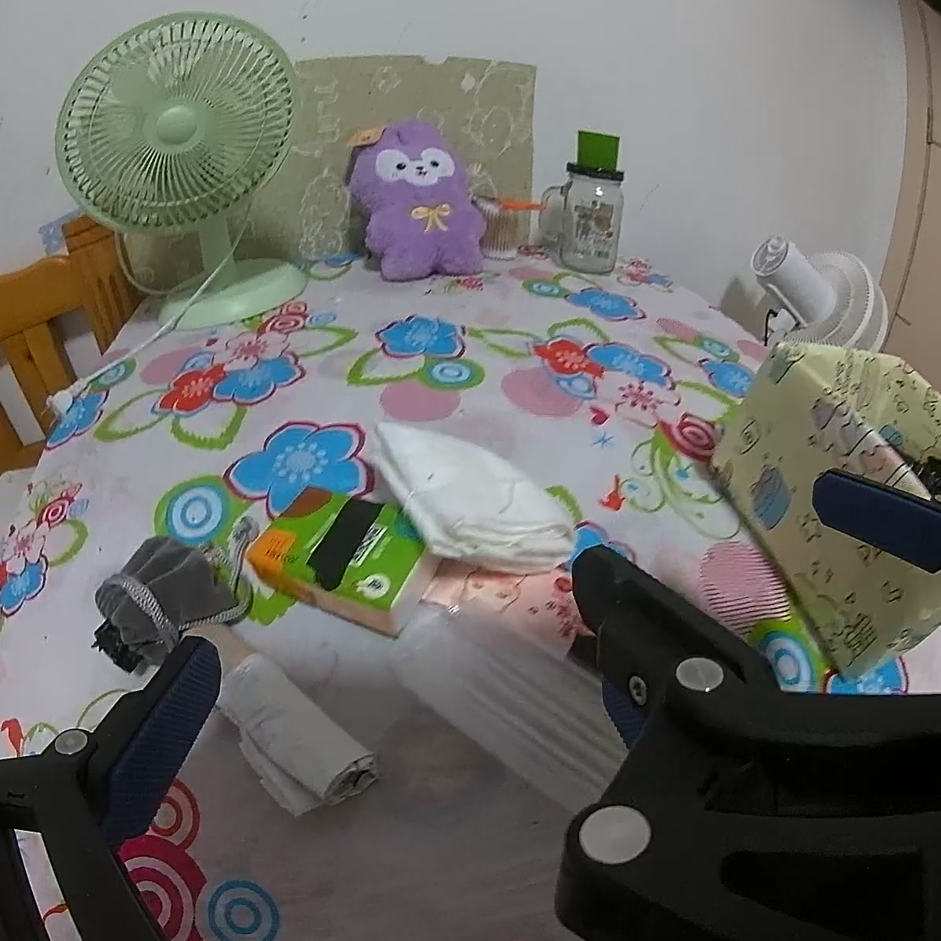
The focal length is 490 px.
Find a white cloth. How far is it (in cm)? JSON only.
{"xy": [474, 507], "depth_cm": 18.6}
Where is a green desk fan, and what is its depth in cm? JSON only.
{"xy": [177, 120], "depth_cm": 25.7}
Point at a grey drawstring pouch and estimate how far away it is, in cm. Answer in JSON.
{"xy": [168, 589], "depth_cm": 17.5}
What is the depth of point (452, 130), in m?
0.490
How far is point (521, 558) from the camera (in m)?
0.188
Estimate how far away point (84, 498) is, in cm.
26.3
